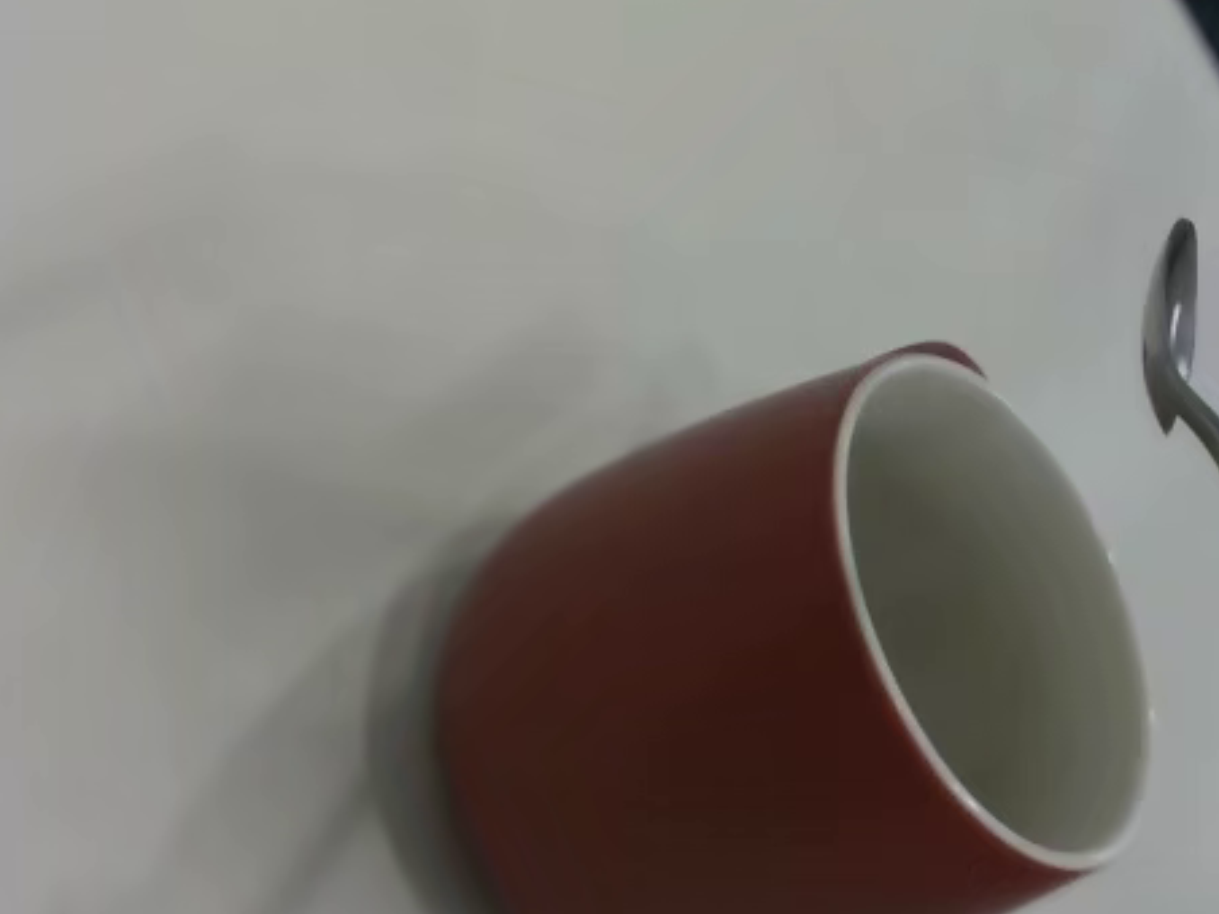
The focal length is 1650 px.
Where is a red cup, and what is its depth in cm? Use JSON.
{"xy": [796, 678], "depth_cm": 21.7}
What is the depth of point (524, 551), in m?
0.255
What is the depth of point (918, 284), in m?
0.444
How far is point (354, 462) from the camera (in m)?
0.274
